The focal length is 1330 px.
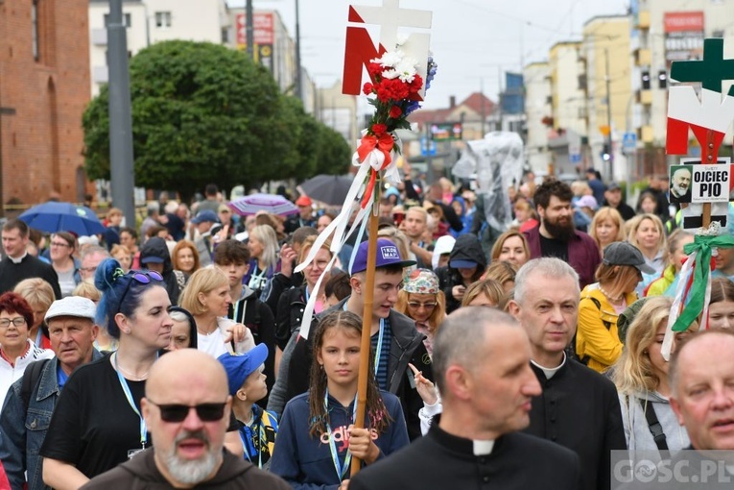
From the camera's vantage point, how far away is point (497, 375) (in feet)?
12.2

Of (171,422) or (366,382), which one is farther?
(366,382)

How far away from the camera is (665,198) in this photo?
76.6 feet

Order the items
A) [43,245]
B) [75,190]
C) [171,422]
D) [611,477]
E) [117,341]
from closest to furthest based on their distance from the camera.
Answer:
[171,422], [611,477], [117,341], [43,245], [75,190]

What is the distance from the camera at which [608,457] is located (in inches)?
200

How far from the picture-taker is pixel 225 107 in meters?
40.4

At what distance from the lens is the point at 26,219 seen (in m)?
16.6

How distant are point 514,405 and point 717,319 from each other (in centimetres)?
277

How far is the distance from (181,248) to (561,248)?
384cm

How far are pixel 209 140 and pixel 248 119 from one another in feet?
4.75

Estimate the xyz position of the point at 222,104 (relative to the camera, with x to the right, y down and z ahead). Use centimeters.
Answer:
(-440, -426, 4025)

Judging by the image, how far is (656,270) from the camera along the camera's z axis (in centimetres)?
1148

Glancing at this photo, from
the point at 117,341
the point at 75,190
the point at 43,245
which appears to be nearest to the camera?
the point at 117,341

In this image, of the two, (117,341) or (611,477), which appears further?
(117,341)

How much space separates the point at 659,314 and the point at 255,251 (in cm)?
705

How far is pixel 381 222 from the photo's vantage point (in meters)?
12.6

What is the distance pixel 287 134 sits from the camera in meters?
42.5

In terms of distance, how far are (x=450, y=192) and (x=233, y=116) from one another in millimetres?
13674

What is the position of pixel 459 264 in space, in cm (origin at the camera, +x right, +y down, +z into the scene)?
(71, 15, 1016)

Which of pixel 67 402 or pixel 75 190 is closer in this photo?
pixel 67 402

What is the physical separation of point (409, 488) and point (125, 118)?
1611 cm

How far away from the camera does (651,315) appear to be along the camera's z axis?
19.5 feet

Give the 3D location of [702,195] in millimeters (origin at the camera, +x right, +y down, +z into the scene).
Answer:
(1603, -236, 6332)
